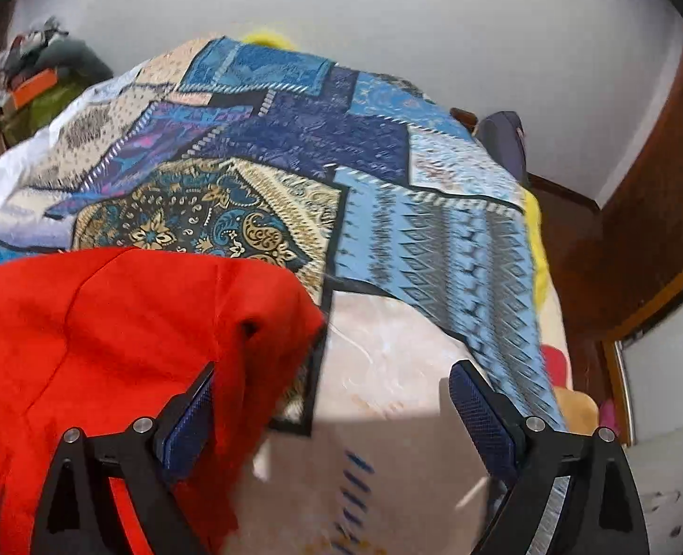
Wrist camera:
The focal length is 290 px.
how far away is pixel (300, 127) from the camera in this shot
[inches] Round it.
11 in

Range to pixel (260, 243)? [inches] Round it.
6 in

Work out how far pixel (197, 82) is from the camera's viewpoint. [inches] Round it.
15 in

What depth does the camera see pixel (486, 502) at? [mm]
95 mm

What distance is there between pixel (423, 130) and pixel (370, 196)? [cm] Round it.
18 cm

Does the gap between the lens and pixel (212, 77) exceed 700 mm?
nope

